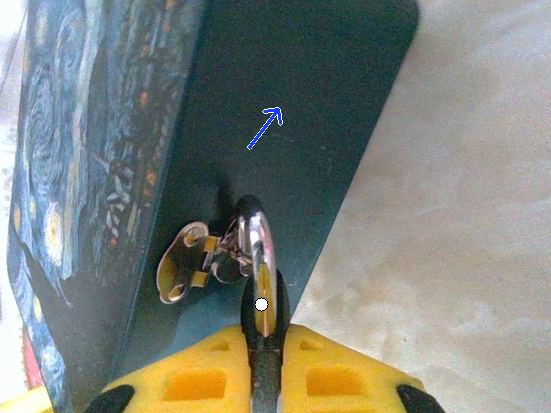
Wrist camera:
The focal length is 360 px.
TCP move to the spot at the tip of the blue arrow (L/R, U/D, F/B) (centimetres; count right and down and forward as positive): (0.4, -5.7, 1.9)
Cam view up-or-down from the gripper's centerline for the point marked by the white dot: up
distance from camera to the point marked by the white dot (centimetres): 8.2
